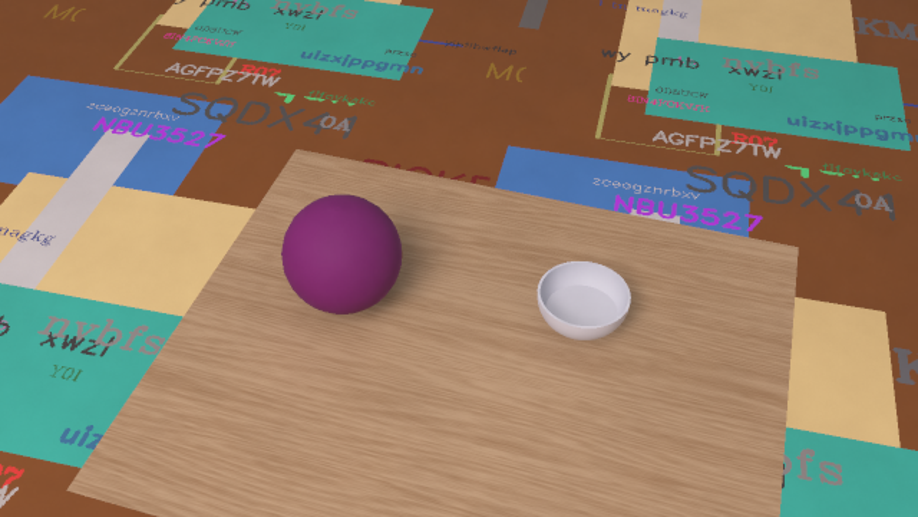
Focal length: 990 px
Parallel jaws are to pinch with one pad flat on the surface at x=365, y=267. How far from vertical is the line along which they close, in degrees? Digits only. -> 64
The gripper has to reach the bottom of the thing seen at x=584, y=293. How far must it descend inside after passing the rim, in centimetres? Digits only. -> 1.4
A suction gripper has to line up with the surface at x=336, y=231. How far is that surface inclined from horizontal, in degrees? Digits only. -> 25
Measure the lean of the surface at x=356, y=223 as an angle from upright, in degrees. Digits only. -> 67
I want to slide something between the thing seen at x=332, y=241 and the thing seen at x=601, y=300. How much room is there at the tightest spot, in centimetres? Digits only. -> 7.7
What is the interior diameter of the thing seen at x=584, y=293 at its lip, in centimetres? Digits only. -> 4.9
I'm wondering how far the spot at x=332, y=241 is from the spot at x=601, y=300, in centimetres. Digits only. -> 15.9
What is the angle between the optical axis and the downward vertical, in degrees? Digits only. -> 46
